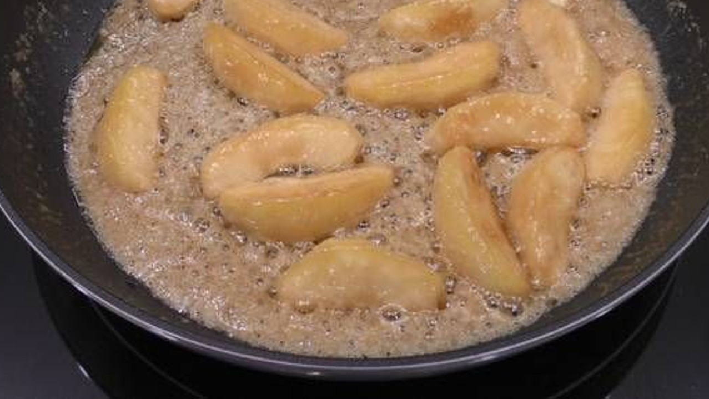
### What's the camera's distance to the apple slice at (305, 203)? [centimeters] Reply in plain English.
Looking through the camera, the apple slice at (305, 203) is about 53.4 cm away.

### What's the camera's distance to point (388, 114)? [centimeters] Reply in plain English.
Looking through the camera, point (388, 114) is about 59.3 cm away.

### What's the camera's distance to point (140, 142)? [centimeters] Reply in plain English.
Looking through the camera, point (140, 142) is about 57.8 cm away.

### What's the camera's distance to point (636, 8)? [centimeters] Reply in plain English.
Looking through the camera, point (636, 8) is about 65.1 cm away.

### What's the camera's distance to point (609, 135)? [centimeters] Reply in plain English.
Looking through the camera, point (609, 135) is about 57.7 cm away.

